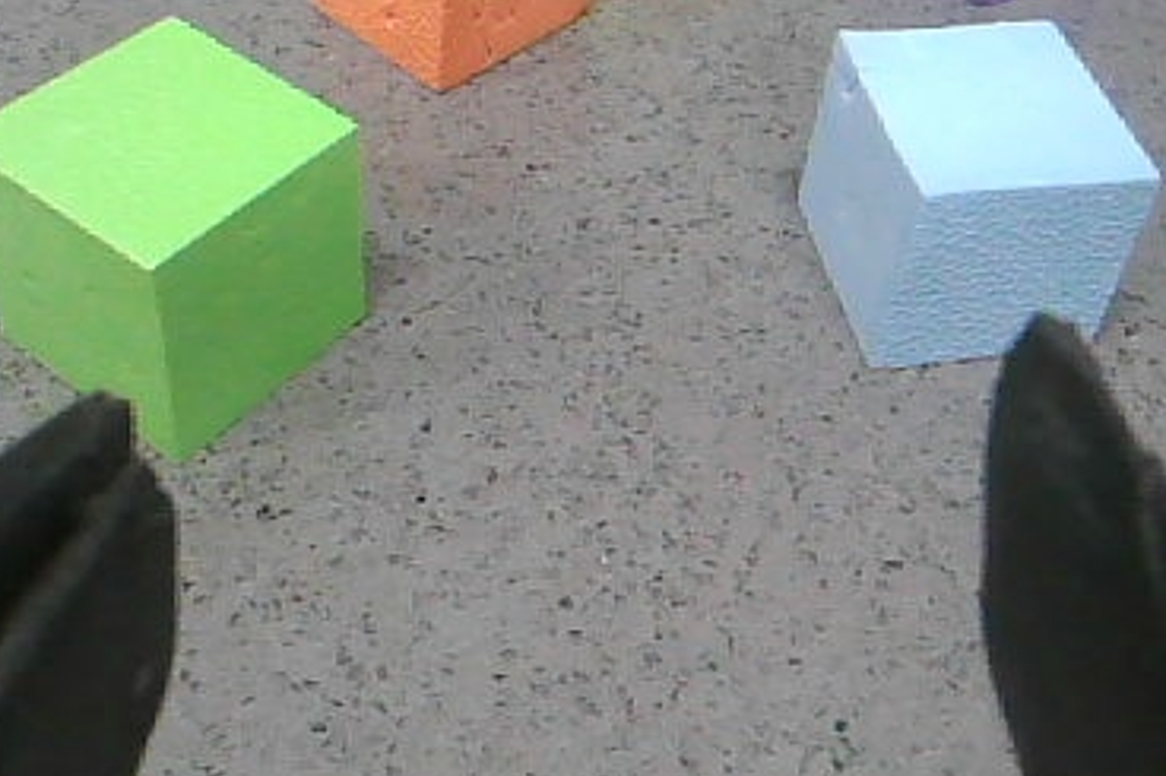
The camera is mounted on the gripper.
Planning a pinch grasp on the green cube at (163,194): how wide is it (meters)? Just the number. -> 0.090
